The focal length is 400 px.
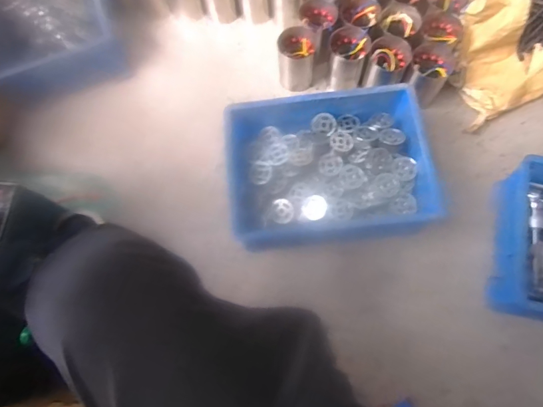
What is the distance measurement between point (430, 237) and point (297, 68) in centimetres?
47.6

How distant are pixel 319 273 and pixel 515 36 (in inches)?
25.51

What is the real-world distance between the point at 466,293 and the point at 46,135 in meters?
1.005

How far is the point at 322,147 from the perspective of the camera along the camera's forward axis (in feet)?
2.733

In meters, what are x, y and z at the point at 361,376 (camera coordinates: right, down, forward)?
(0.172, 0.330, 0.760)

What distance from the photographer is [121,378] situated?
0.388 meters

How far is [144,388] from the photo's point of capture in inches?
15.53

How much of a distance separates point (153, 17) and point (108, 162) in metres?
0.425

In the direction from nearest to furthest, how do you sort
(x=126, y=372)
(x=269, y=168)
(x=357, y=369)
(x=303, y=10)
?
(x=126, y=372), (x=357, y=369), (x=269, y=168), (x=303, y=10)

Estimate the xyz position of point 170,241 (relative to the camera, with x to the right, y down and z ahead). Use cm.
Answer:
(-22.7, 8.5, 89.6)

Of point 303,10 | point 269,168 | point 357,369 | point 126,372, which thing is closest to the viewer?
point 126,372

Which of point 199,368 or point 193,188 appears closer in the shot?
point 199,368

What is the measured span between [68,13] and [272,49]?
499 millimetres

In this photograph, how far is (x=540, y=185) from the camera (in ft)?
2.606

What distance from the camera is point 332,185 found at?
834 millimetres

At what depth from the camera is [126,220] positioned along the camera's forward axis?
895 mm

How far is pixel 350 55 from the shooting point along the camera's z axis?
919 mm

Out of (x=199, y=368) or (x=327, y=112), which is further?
(x=327, y=112)

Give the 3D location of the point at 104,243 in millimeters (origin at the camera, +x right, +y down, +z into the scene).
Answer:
(-160, 38, 380)

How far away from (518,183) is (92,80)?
1003mm

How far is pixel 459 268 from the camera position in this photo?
0.784 meters

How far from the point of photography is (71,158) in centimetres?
93.3

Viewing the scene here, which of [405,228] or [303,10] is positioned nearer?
[405,228]
